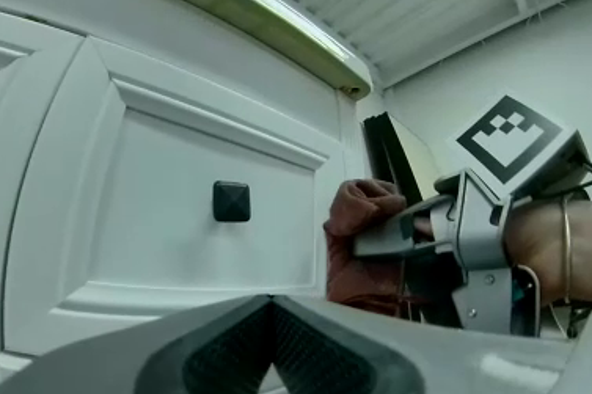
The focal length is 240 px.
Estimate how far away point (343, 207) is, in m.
0.19
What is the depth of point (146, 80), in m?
0.17
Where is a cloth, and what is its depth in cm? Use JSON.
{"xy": [352, 278], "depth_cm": 19.1}
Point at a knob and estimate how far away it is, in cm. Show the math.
Pixel: (230, 198)
Opposite edges: (231, 182), (231, 222)
Span in pixels = 222 - 182 = 40 px
Real span ~ 3.0 cm
Depth = focal length * real span / span in pixels = 240 * 3.0 / 40 = 18.0 cm
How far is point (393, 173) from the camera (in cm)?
172.5
